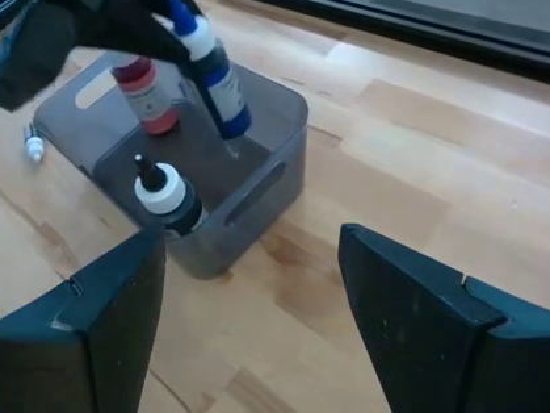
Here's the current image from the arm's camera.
- TCP delta to the slim blue-capped dropper bottle at pixel <211, 65>: left 0.02 meters, up 0.02 meters and forward 0.19 meters
- measured fingertip distance to the red-capped bottle at pixel <142, 95>: 0.28 meters
- distance, fingertips to the white-capped dark bottle at pixel <164, 196>: 0.14 meters
